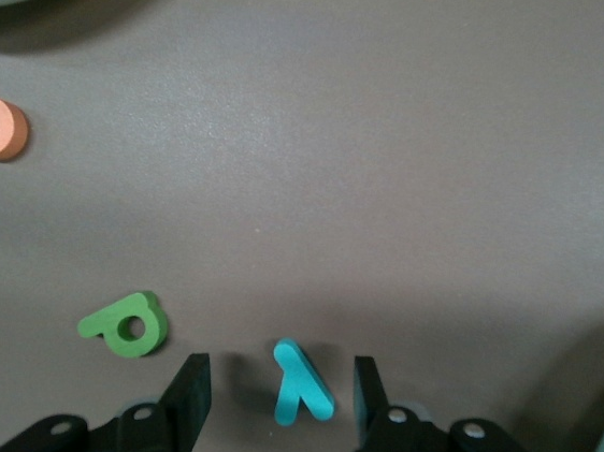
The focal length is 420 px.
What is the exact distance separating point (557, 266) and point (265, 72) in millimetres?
142

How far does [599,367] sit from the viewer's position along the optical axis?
0.160 meters

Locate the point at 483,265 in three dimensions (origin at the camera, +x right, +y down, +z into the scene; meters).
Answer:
(0.073, 0.016, 0.166)

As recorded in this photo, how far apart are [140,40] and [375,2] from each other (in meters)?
0.100

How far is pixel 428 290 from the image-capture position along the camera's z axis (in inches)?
6.60

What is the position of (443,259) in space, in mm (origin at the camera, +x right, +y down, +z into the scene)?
(57, 13, 167)

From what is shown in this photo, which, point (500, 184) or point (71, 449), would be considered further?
point (500, 184)

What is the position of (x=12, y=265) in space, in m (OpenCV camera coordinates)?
(-0.126, 0.017, 0.183)

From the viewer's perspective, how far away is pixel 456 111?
167mm

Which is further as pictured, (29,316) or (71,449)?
(29,316)

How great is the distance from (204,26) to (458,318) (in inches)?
6.32

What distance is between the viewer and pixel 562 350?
0.162m

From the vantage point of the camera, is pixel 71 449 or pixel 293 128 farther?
pixel 293 128

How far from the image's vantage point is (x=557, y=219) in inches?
6.42

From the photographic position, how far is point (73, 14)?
18.0 cm

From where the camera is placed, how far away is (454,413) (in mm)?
166

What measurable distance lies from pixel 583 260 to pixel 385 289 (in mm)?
79

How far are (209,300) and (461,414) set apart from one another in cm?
11.4

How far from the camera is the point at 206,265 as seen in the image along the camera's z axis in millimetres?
175

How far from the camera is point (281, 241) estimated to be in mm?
173

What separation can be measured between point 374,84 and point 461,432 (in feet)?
0.423
